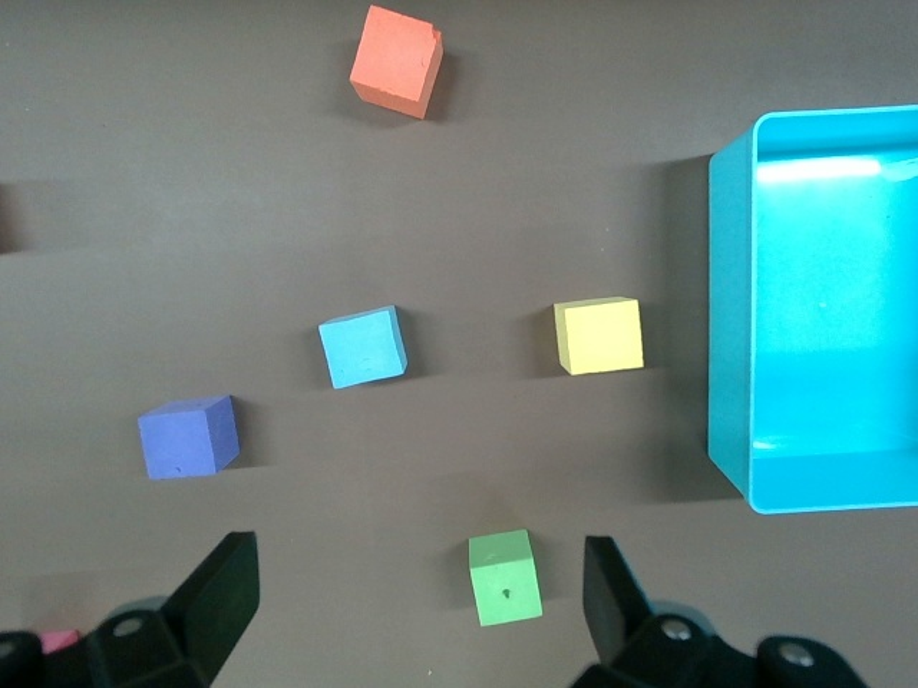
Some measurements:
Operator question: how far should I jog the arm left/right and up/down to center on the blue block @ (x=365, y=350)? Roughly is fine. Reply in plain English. 7 centimetres left and 2 centimetres up should do it.
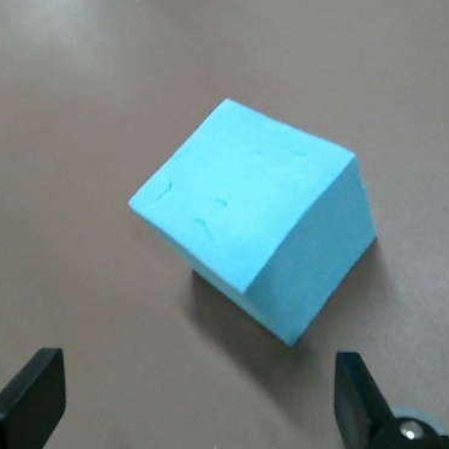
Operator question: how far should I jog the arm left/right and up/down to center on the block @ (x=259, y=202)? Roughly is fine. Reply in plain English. 2 centimetres right and 6 centimetres up should do it.
